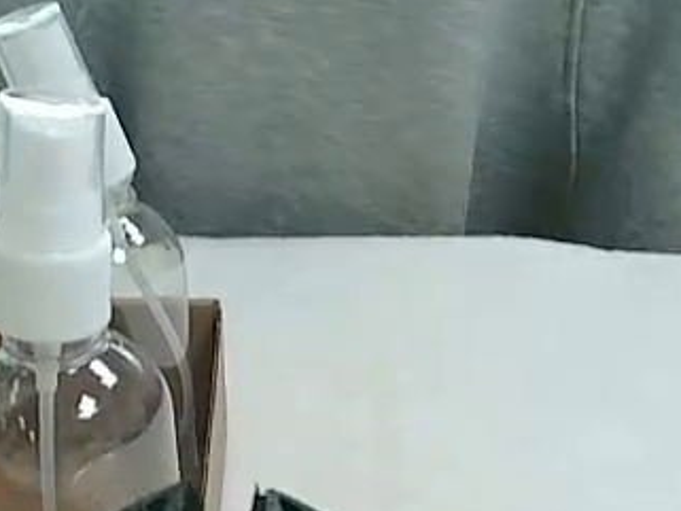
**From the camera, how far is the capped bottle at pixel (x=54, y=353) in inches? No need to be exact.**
The depth is 7 in.

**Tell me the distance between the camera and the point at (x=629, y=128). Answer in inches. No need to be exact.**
Its depth is about 19 in.

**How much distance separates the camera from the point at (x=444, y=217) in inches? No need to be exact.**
That's 19 in.

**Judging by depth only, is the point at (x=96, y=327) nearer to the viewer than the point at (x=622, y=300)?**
Yes

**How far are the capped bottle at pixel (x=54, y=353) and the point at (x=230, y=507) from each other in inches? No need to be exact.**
The distance is about 5 in.

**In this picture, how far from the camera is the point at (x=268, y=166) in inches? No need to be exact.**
It's 18 in away.

